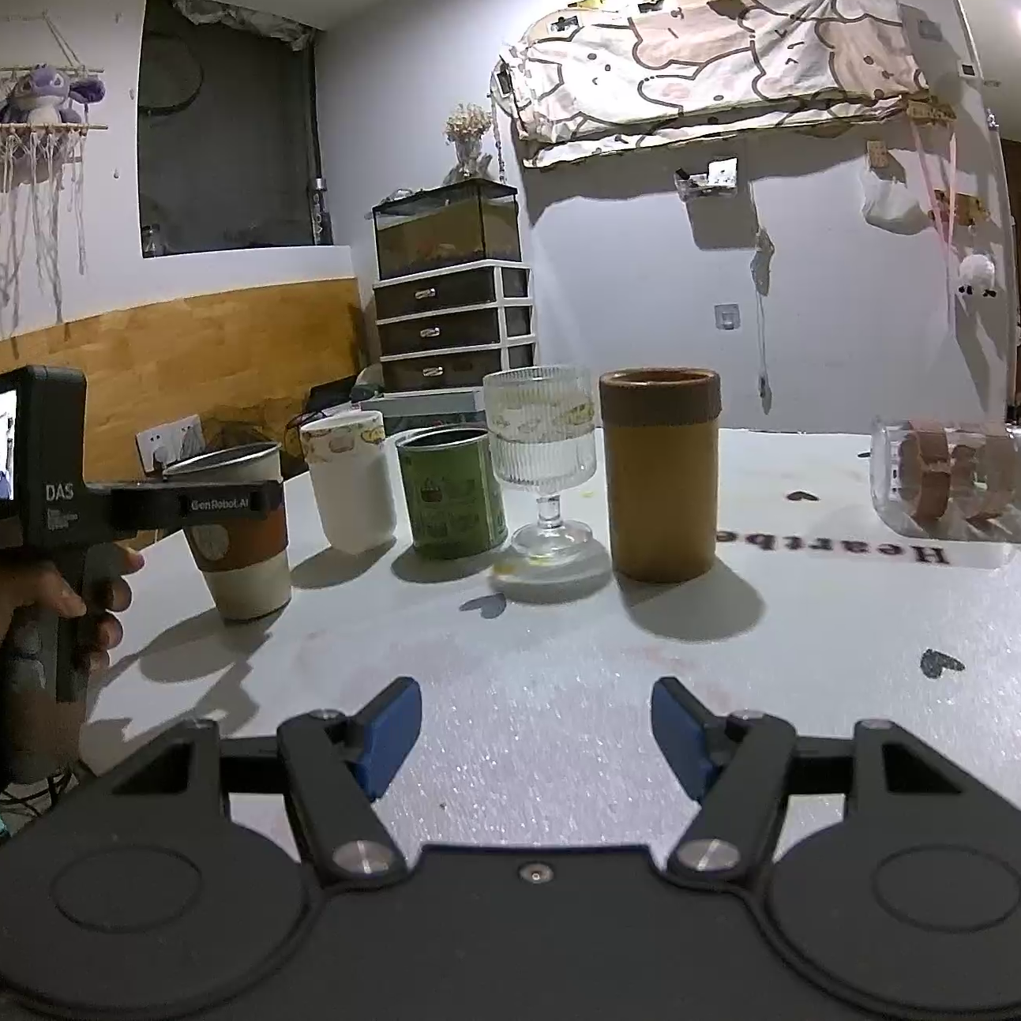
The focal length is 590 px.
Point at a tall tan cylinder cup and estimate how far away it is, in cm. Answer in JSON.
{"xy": [661, 471], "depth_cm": 32.8}
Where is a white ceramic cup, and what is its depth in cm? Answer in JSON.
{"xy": [353, 484], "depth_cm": 41.8}
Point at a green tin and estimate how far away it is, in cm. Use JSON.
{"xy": [452, 493], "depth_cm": 40.4}
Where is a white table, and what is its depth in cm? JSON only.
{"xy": [803, 664], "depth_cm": 25.6}
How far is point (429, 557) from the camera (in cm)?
42.6
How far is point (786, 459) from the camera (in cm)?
56.4
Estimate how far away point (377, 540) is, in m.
0.445
